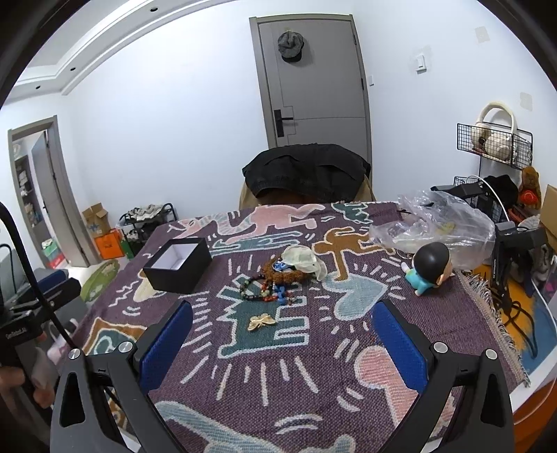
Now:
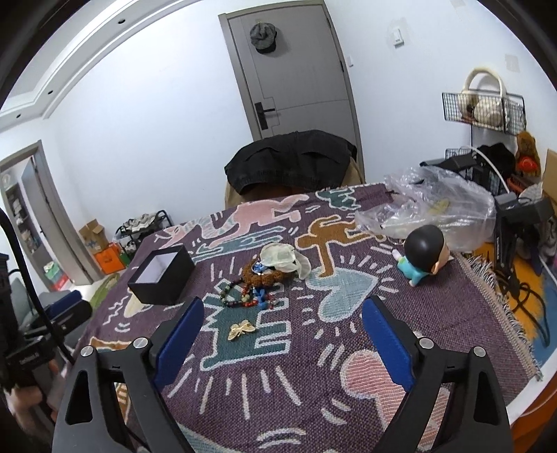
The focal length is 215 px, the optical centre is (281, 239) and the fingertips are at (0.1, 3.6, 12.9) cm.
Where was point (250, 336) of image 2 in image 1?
[270, 328]
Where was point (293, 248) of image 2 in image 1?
[312, 252]
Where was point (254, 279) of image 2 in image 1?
[275, 276]
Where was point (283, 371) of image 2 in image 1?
[302, 361]
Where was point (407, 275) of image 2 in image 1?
[414, 286]
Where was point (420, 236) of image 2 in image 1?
[429, 251]
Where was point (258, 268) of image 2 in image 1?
[279, 267]
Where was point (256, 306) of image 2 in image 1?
[276, 302]
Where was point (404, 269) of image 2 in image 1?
[411, 280]
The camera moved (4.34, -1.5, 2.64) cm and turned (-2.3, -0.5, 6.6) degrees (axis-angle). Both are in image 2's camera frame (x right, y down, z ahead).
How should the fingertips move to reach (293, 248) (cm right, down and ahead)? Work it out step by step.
Match in image 1: (312, 252)
Lens distortion: small
Without the rotation = (312, 252) rotated by (2.3, 0.5, -6.6) degrees = (315, 240)
Shift in x = 315 − 293 = 22 px
Pixels from centre = 315 − 281 = 34 px
Depth = (focal length × move right − pixels from centre × move ahead) ÷ shift = (215 × 4.34 − 34 × 2.64) ÷ 22 = (933.1 − 89.76) ÷ 22 = 843.34 ÷ 22 = 38.3 cm
Right of the camera = (x − centre x) × depth ÷ focal length = (293 − 281) × 38.3 ÷ 215 = 2.1 cm
Down from the camera = (y − centre y) × depth ÷ focal length = (248 − 239) × 38.3 ÷ 215 = 1.6 cm
Offset = (right, down, depth) − fingertips = (2.1, 1.6, 38.3) − (0.1, 3.6, 12.9) = (2.0, -2.0, 25.4) cm
Between the fingers? no
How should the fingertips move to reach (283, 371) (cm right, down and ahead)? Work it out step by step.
Match in image 1: (302, 361)
Lens distortion: too large to triangulate
Estimated depth ≈ 22.0 cm
Right of the camera ≈ 0.1 cm
Down from the camera ≈ 15.6 cm
Offset = (right, down, depth) − fingertips = (0.1, 15.6, 22.0) − (0.1, 3.6, 12.9) = (0.0, 12.0, 9.1) cm
Between the fingers? no
